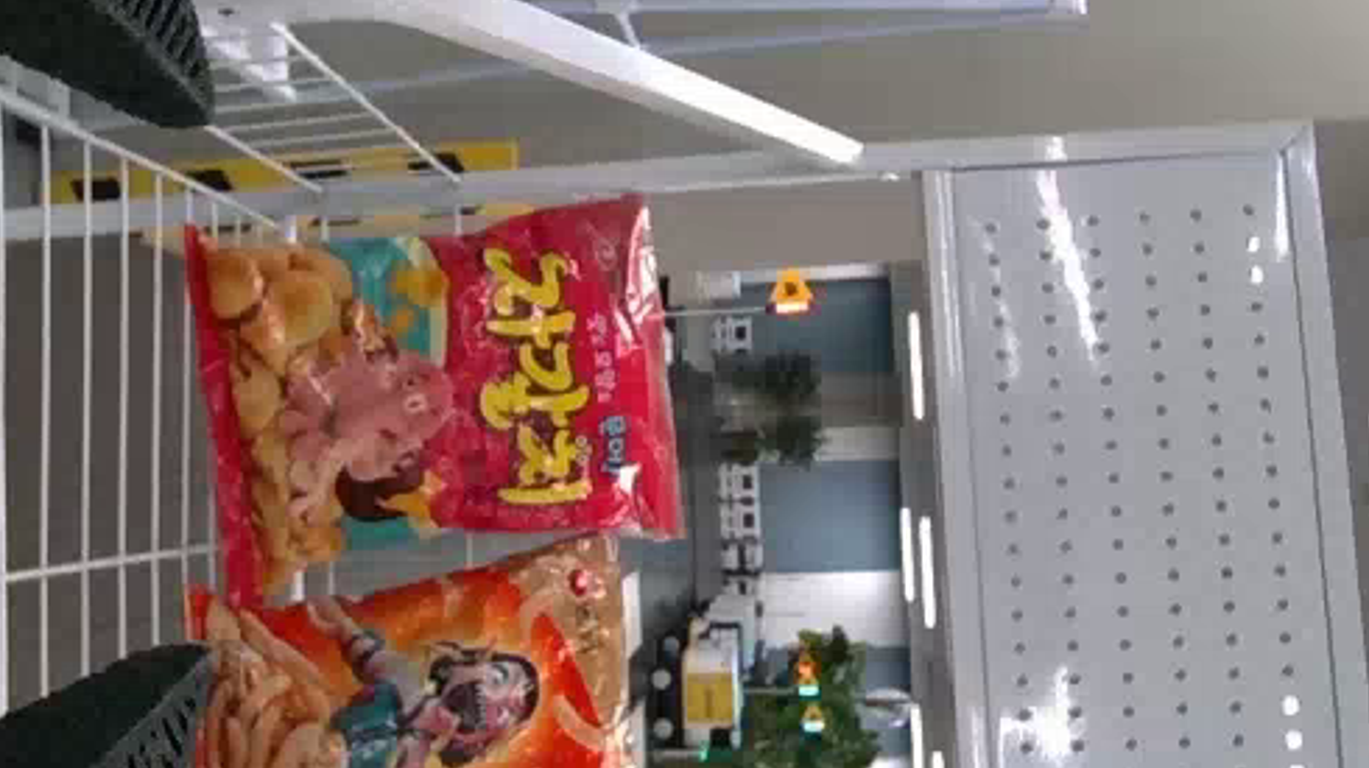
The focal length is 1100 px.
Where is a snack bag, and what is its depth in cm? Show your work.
Location: (403, 386)
Endpoints: (211, 416), (663, 359)
Span in pixels = sqrt((663 - 211)**2 + (416 - 359)**2) = 456 px
Physical span ~ 21.5 cm
Depth = focal length * physical span / span in pixels = 1100 * 21.5 / 456 = 51.9 cm
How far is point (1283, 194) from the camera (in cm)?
53.8
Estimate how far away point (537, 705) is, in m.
0.522
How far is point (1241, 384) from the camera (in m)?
0.536
